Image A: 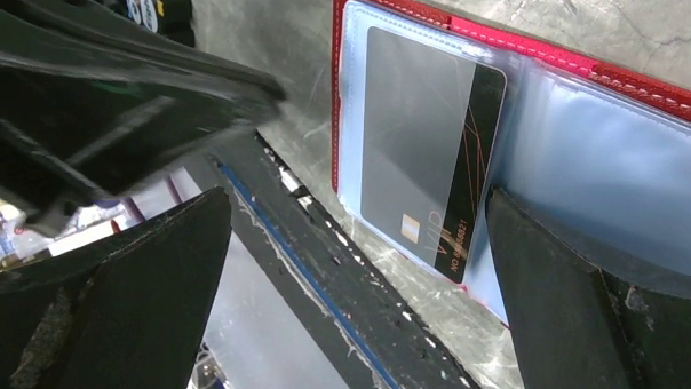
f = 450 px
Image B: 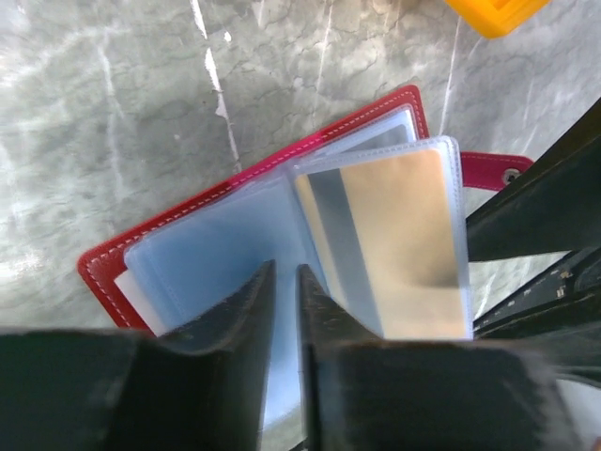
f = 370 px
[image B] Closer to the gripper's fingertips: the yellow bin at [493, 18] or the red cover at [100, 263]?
red cover
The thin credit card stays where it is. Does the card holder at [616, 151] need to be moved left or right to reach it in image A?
left
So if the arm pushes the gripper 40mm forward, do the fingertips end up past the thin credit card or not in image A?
Yes
